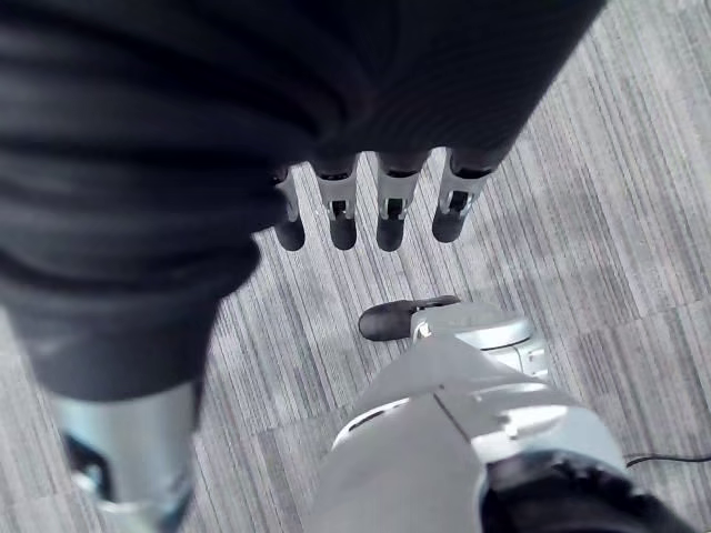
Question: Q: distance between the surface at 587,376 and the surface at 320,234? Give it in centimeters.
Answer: 51 centimeters

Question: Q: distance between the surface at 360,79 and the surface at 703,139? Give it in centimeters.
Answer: 80 centimeters

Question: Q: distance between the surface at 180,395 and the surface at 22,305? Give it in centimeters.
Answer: 4 centimeters

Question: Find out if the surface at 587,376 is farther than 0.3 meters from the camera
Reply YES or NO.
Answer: YES

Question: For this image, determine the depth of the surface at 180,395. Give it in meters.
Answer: 0.09 meters

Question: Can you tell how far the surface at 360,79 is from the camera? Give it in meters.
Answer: 0.06 meters

